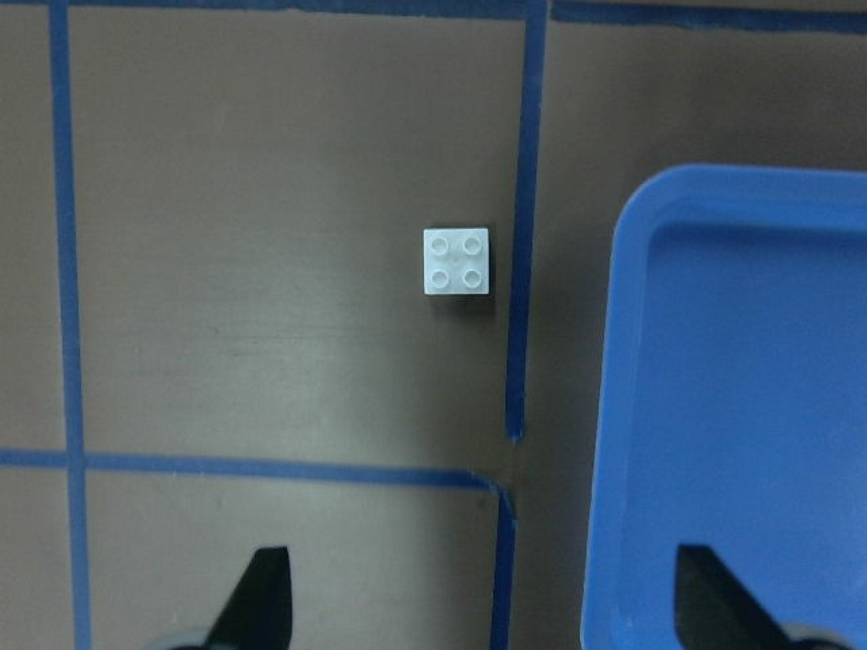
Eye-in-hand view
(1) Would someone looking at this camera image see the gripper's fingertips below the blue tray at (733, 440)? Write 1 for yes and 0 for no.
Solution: 1
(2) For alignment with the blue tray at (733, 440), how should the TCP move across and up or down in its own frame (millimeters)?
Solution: right by 146 millimeters and down by 24 millimeters
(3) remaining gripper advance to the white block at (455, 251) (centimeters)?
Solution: roughly 16.6 centimeters
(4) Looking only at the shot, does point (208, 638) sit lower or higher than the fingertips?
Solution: lower
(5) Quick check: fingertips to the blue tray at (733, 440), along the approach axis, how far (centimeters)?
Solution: roughly 17.8 centimeters
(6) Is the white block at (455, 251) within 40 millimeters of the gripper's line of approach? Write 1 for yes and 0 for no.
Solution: 0
